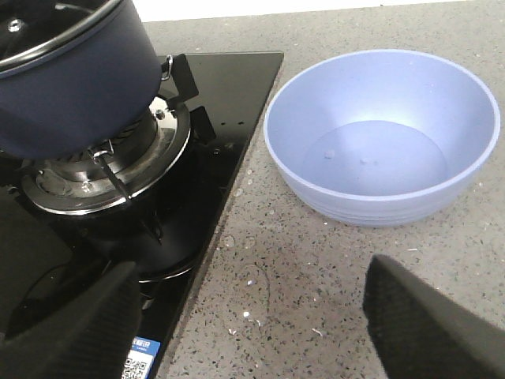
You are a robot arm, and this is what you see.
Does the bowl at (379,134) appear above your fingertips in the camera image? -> Yes.
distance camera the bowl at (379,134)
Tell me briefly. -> Maybe 319 millimeters.
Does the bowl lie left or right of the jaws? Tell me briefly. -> That's right.
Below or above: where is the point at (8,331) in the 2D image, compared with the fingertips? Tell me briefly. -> In the 2D image, the point at (8,331) is below the fingertips.
